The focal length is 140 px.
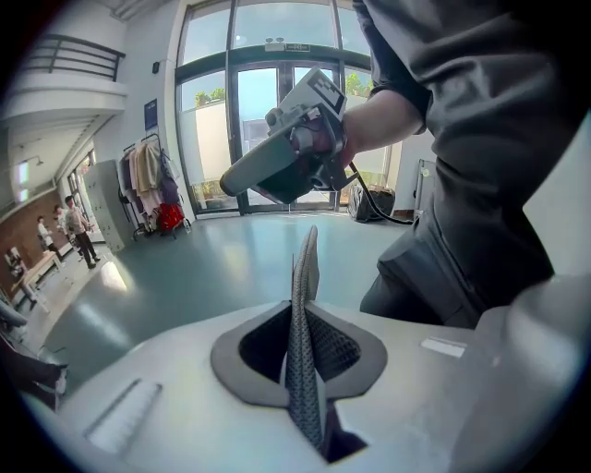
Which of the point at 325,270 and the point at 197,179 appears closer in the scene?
the point at 325,270

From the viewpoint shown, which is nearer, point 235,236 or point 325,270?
point 325,270

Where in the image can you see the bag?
(374,204)

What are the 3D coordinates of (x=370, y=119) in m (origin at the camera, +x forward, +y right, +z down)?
(0.160, 0.115, -0.173)

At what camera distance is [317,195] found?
2231 mm

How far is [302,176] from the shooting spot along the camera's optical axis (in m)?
0.183

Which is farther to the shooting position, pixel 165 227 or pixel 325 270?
pixel 165 227

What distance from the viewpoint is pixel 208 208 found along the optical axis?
2205mm

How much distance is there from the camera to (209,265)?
1225 mm

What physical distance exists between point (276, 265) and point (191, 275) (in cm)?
81.4

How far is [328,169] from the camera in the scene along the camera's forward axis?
166 millimetres

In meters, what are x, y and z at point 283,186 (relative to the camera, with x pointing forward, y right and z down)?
(0.184, -0.015, -0.065)

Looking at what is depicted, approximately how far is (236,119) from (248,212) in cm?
141.9

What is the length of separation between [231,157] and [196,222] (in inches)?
47.17

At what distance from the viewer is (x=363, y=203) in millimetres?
1803

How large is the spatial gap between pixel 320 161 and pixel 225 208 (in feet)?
7.948

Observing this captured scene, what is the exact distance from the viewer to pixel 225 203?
2.186 metres

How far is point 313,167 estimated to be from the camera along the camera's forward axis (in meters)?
0.168
